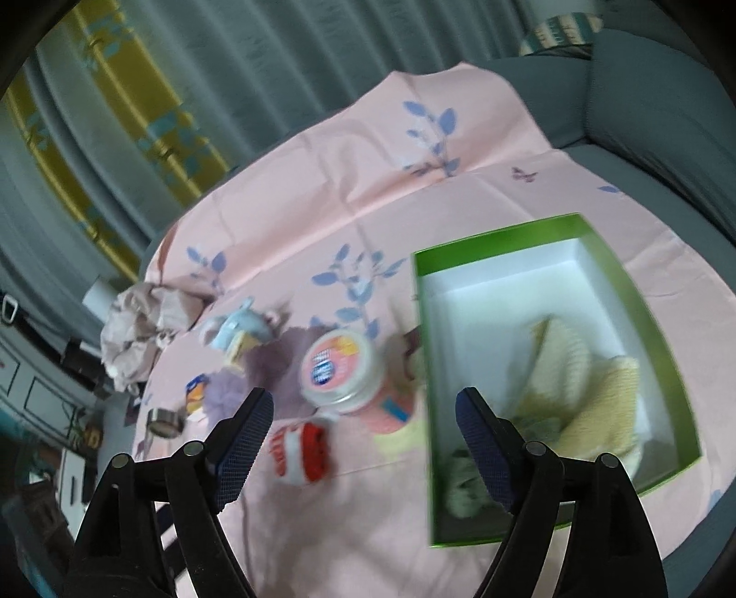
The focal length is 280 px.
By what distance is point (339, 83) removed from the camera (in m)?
0.72

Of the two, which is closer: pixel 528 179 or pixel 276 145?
pixel 528 179

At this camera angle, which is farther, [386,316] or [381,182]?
[381,182]

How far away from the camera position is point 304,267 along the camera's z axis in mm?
517

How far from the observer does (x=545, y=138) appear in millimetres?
446

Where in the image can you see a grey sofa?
(643, 101)

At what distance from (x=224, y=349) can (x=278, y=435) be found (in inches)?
6.35

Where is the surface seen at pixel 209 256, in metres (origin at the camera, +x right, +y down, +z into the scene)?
(-0.363, -0.134, 0.580)

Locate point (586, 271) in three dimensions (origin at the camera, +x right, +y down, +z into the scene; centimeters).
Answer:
(25.0, -5.0, 24.9)

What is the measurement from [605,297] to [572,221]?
90 millimetres

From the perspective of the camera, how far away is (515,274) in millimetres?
301

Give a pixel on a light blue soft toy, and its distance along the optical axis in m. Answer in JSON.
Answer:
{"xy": [241, 329], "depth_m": 0.367}

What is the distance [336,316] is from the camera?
0.39 meters

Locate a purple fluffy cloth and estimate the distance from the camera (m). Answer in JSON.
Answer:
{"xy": [271, 368], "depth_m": 0.341}

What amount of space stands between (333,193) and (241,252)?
0.24 meters

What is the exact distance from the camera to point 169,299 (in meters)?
0.55

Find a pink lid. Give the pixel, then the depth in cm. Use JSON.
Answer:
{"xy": [338, 368], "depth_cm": 20.0}

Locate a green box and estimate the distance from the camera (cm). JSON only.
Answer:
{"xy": [515, 232], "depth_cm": 26.3}

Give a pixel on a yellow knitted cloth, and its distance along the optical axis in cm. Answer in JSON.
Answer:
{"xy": [593, 390], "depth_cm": 15.4}

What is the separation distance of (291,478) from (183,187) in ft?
3.36

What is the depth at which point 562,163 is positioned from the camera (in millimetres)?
405

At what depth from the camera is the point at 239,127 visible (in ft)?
2.45

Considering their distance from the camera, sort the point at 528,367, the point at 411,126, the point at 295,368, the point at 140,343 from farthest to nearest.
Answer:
the point at 140,343 → the point at 411,126 → the point at 295,368 → the point at 528,367
